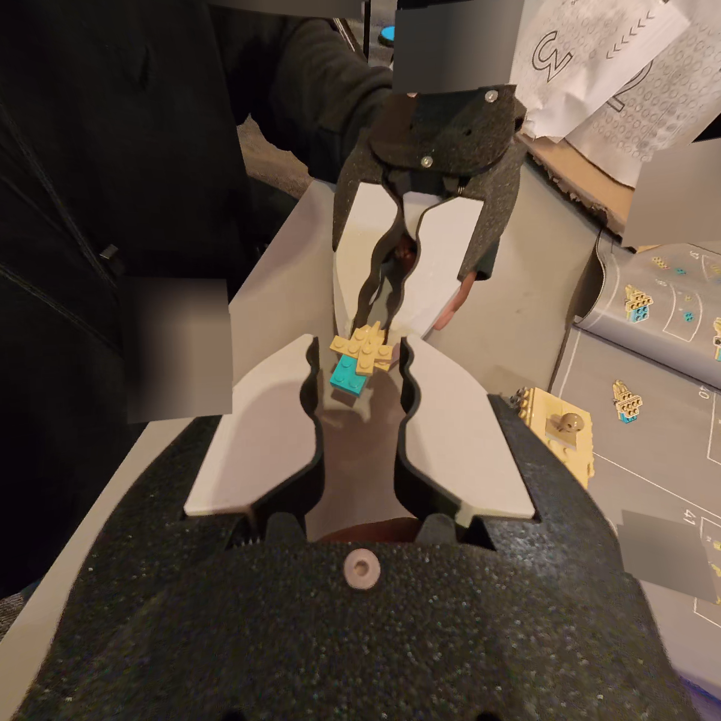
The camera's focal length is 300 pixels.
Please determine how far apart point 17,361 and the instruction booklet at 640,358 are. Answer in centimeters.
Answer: 40.6 centimeters
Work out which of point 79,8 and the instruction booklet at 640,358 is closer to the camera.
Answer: point 79,8
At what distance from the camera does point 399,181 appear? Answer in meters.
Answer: 0.162 meters
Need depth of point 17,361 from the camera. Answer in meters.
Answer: 0.165 meters
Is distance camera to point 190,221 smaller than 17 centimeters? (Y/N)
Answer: N
